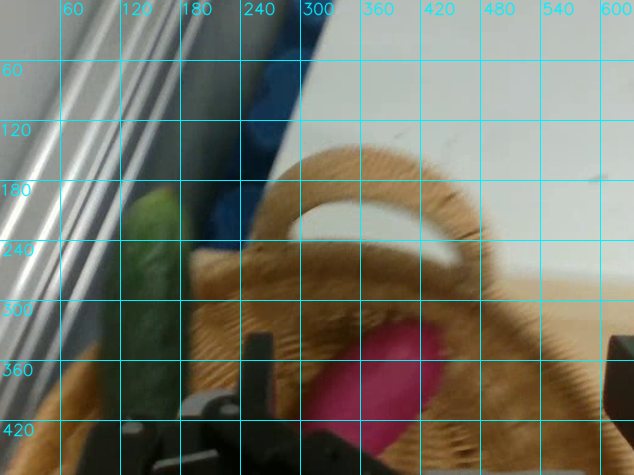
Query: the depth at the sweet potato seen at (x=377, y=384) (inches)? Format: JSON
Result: {"estimate_in": 12.9}
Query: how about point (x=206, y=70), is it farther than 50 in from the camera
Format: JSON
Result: {"estimate": false}
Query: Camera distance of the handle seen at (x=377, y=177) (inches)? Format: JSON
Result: {"estimate_in": 11.6}
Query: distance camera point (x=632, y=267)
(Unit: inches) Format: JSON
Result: {"estimate_in": 15.7}
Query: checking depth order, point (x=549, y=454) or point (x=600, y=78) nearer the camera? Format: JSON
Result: {"estimate": "point (x=549, y=454)"}
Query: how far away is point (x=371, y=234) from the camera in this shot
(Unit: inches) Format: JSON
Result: {"estimate_in": 16.7}
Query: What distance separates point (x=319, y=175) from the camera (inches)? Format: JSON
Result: {"estimate_in": 11.9}
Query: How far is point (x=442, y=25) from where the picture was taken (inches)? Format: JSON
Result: {"estimate_in": 18.9}
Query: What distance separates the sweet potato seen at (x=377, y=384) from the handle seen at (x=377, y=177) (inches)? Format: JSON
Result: {"estimate_in": 3.7}
